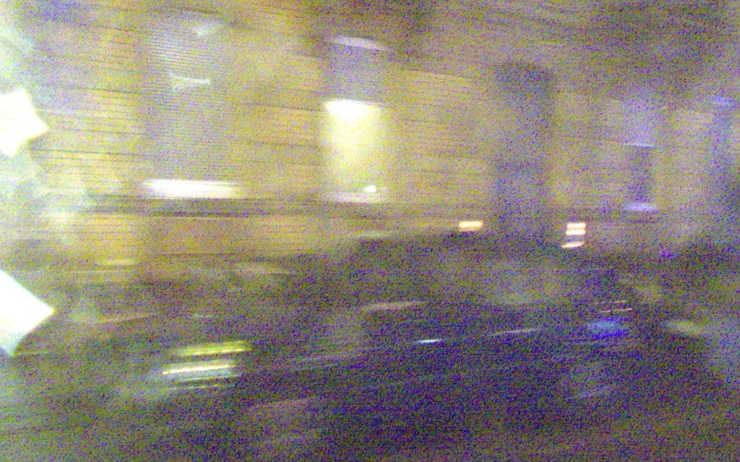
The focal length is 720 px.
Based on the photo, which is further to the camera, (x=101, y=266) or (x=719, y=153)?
(x=719, y=153)

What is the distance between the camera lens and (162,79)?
8579mm

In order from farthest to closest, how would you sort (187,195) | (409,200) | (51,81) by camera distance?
(409,200), (187,195), (51,81)

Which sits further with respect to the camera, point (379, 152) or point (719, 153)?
point (719, 153)

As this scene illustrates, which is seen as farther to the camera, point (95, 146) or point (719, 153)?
point (719, 153)

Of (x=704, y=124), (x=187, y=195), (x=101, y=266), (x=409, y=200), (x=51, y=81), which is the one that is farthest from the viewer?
(x=704, y=124)

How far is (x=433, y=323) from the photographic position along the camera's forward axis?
4737mm

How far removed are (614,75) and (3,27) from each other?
29.4 ft

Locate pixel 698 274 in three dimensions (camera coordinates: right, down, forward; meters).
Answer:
(3.32, 0.42, 7.16)

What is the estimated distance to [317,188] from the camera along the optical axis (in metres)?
9.33

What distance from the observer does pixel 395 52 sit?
9.87m

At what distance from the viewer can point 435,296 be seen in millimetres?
4944

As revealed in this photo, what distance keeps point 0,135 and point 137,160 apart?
1396 mm

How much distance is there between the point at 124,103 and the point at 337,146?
122 inches

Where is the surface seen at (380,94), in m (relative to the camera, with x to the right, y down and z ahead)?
(0.15, -1.84, 10.00)

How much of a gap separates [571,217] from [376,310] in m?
7.72

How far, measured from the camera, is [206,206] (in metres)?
8.65

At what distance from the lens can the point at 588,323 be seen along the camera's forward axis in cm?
540

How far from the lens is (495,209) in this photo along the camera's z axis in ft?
35.9

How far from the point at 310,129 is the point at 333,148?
0.95 metres

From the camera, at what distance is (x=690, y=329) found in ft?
23.4

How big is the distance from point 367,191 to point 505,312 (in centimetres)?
518

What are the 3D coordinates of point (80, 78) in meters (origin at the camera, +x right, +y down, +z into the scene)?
(-2.40, -1.22, 6.03)
